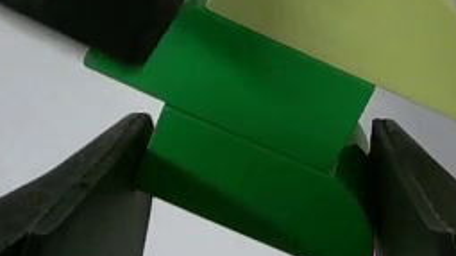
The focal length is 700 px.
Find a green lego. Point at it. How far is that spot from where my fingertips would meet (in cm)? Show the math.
Where the fingertips would meet: at (260, 133), depth ≈ 14.9 cm
Green lego: at (301, 210), depth ≈ 12.7 cm
Ahead = object depth - fingertip depth = 12.7 - 14.9 = -2.2 cm
Right of the fingertips ≈ 0.8 cm
Down from the fingertips ≈ 1.1 cm
Total distance = √(ahead² + right² + down²) = √((-2.2)² + 0.8² + 1.1²) = 2.6 cm
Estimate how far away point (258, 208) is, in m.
0.127
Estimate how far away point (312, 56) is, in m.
0.117
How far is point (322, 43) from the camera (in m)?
0.115
